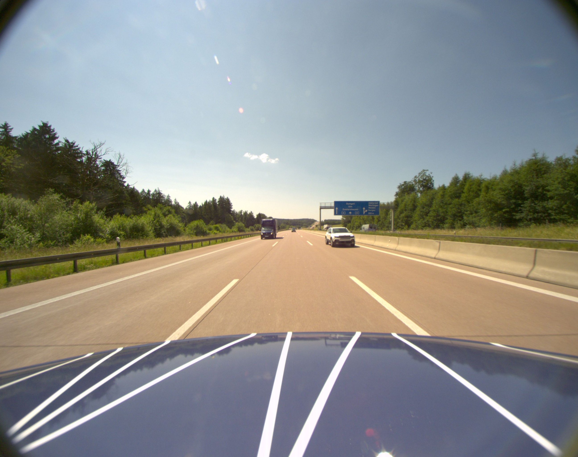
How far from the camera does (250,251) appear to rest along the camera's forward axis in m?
15.2

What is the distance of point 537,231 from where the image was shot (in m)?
24.7

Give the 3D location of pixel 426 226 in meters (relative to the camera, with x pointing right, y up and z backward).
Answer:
(36.23, 1.25, -53.75)

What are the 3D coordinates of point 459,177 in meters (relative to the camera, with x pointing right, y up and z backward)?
(44.83, 14.18, -53.84)

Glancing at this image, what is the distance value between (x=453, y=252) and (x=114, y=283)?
41.3 ft

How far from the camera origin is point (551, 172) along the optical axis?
101 ft

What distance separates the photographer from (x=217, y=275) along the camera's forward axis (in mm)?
7564

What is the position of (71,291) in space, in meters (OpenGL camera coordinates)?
(-6.48, -1.79, -6.02)

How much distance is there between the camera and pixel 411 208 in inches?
2660

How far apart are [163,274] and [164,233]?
149ft

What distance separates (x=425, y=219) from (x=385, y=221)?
24.1 m

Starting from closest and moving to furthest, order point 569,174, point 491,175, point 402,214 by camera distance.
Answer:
point 569,174
point 491,175
point 402,214

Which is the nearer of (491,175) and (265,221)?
(265,221)

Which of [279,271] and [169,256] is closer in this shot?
[279,271]

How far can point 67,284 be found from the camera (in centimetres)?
684

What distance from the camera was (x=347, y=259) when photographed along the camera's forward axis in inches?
404

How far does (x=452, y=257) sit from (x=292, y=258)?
283 inches

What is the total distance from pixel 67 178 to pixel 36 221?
25.3 m

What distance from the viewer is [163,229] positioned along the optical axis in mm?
47795

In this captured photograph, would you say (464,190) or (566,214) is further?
(464,190)

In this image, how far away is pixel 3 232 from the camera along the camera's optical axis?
1918 centimetres

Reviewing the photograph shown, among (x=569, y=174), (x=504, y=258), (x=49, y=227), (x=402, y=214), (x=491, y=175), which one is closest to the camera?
(x=504, y=258)

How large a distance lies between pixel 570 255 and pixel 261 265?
938cm
